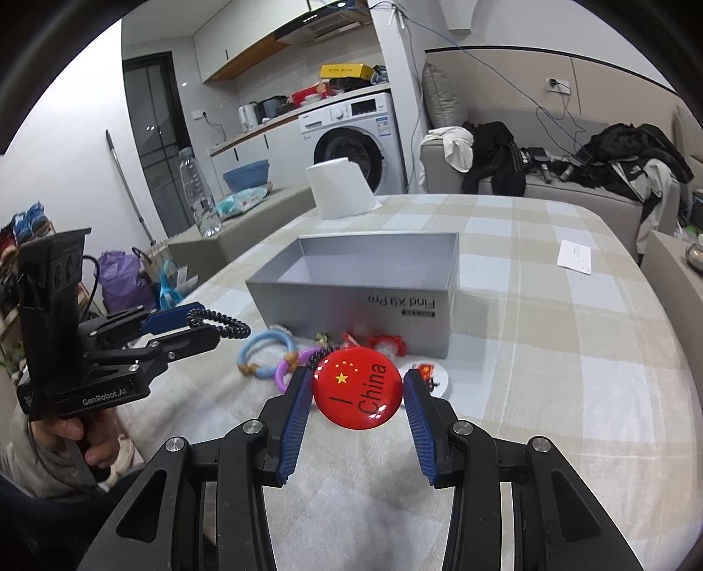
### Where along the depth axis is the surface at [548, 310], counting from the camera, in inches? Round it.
8 in

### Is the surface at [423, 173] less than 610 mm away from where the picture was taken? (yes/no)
No

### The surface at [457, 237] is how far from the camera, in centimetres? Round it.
23 cm

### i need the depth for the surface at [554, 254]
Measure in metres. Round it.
0.29 m

